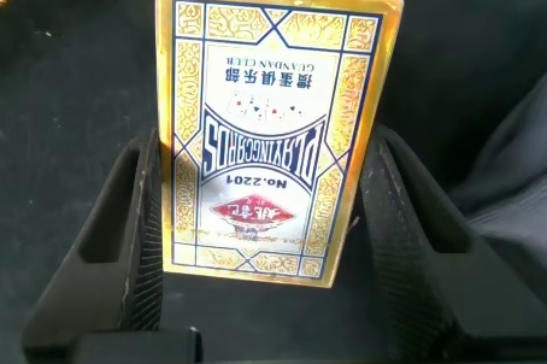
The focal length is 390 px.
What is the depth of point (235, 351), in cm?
21.6
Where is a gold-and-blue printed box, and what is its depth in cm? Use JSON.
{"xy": [275, 48], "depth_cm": 9.5}
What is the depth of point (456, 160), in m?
0.182
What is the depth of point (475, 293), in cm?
6.6
